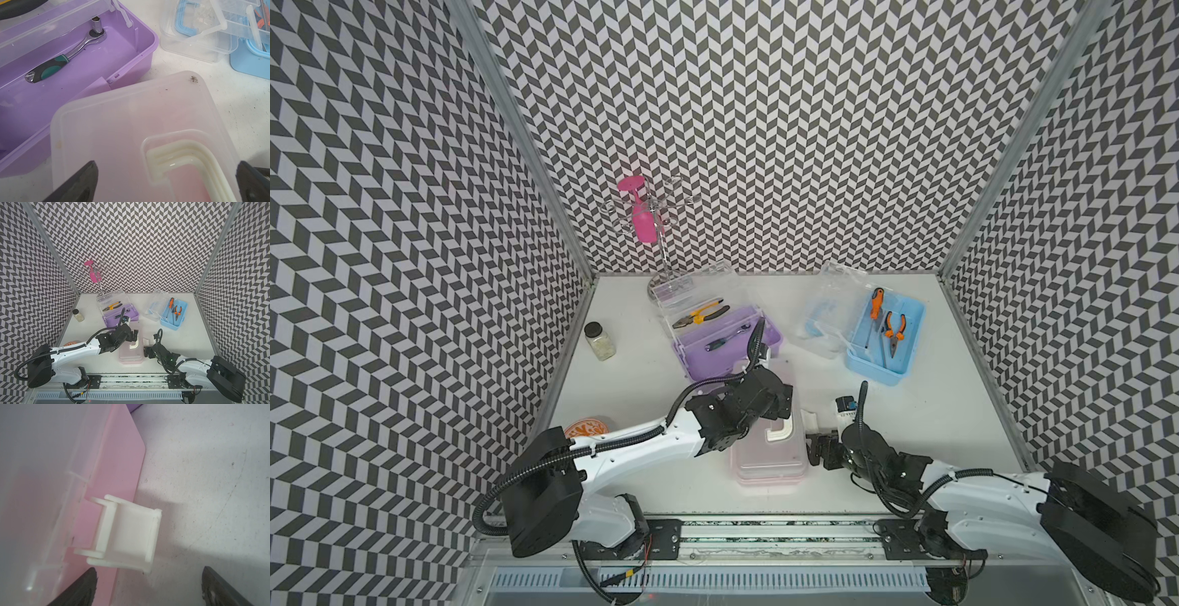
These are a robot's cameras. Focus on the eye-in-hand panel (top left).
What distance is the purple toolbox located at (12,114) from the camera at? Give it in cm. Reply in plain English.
That's 21.9 cm.
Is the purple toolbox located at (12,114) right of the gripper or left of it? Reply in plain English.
Going by the photo, left.
